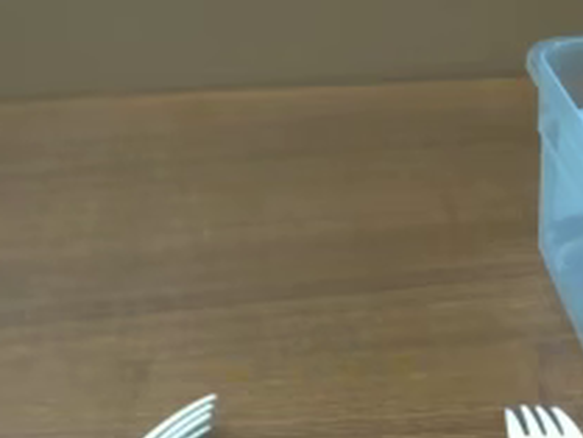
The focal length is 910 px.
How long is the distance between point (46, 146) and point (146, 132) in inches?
2.40

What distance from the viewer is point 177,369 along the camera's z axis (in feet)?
1.261

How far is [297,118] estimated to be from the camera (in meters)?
0.582

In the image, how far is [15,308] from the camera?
0.434 meters

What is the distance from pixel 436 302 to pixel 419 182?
11.0cm

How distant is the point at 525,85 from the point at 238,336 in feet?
1.002

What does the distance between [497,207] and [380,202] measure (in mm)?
62

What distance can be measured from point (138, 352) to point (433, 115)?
26.4 centimetres

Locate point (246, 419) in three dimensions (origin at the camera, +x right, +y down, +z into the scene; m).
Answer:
(-0.017, 0.079, 0.353)

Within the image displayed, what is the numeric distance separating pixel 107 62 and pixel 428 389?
36.6cm

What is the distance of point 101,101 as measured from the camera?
63.0 centimetres

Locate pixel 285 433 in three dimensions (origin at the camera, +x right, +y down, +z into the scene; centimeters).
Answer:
(-0.2, 8.3, 34.5)

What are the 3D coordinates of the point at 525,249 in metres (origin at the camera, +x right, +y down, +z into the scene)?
(0.116, 0.015, 0.437)

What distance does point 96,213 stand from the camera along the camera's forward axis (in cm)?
50.2

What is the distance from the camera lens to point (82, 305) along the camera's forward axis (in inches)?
16.89

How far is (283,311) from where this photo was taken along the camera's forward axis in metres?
0.412

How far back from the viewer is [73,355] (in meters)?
0.399

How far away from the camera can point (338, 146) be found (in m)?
0.547
